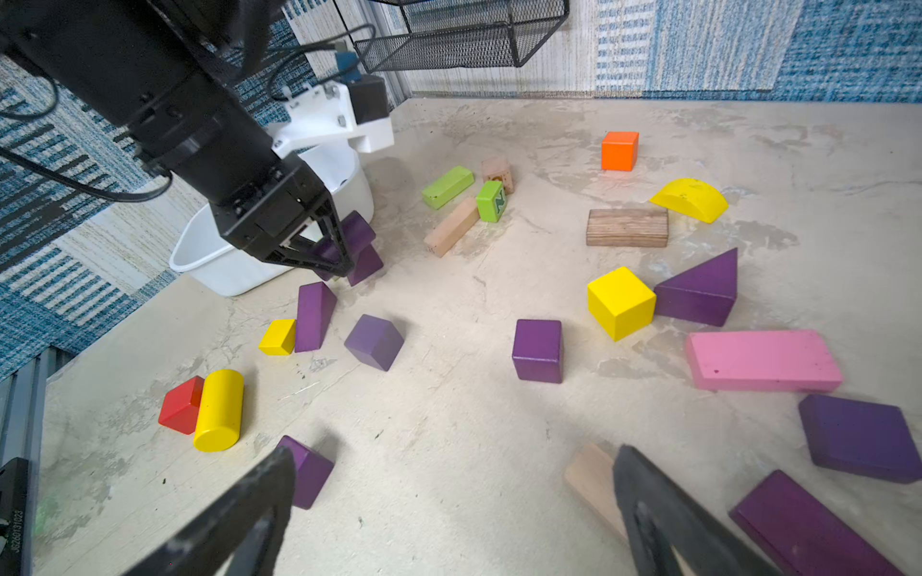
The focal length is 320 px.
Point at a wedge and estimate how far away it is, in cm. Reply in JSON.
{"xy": [699, 292], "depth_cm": 19.9}
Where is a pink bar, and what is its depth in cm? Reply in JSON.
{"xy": [764, 359], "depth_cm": 17.9}
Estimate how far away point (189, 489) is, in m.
0.257
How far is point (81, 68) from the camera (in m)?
0.149
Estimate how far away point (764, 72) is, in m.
0.351
